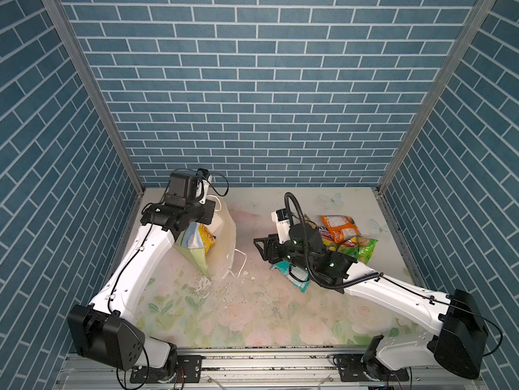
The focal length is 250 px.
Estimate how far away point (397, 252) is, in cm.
102.9
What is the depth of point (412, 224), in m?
1.06
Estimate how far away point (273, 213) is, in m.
0.70
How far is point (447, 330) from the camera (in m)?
0.41
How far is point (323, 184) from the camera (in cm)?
128.3
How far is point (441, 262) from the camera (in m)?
0.89
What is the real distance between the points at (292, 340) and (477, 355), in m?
0.48
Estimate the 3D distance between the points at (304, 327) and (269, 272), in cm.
22.3
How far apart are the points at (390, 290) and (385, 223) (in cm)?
72.1
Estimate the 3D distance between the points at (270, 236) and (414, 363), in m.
0.46
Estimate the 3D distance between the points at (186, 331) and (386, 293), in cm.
62.5
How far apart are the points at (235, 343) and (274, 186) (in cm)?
74.1
